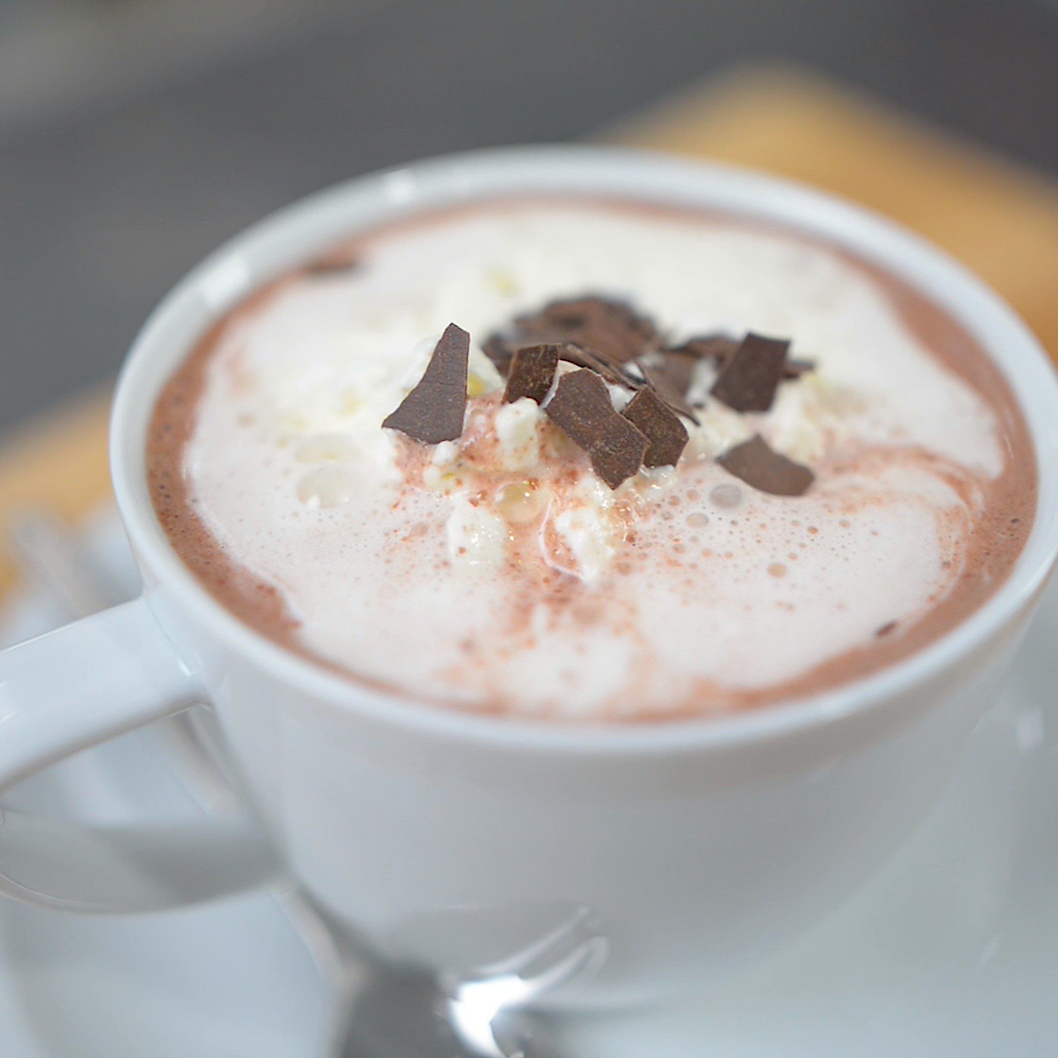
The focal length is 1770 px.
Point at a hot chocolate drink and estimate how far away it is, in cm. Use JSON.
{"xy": [591, 464], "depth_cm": 17.3}
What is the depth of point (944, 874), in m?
0.189
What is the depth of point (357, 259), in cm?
21.9
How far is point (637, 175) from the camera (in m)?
0.229
